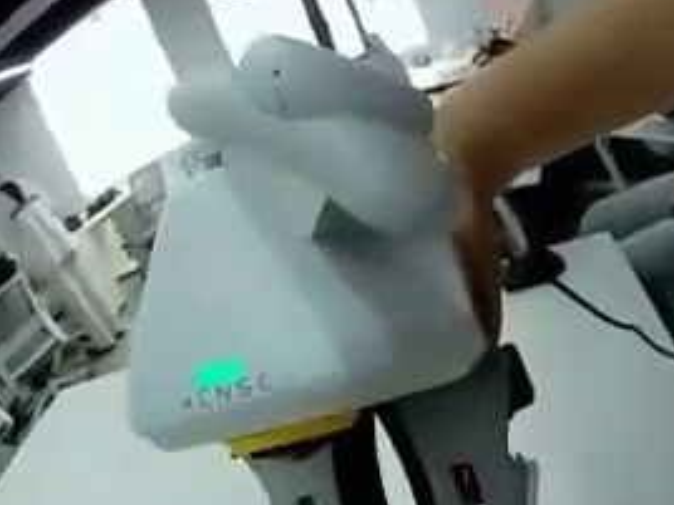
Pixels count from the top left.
Q1. Note to self: check how much farther the spot at (x=433, y=51) is from the camera than the spot at (x=569, y=292).
A1. Around 352.5 cm

Q2. what depth is the spot at (x=64, y=433) at
A2. Around 91.8 cm

Q3. Which is closer to where the photo was taken from, the spot at (x=23, y=162) or the spot at (x=79, y=11)?
A3. The spot at (x=79, y=11)

Q4. quick q: the spot at (x=207, y=496) farther from cam than the spot at (x=129, y=435)? Reply YES or NO.
A4. NO

Q5. What is the direct line distance between the spot at (x=79, y=11) and the spot at (x=23, y=162)?
A5. Around 187.6 cm

Q6. What distance is there between the spot at (x=207, y=496) and the spot at (x=64, y=433)?
A6. Around 51.3 cm

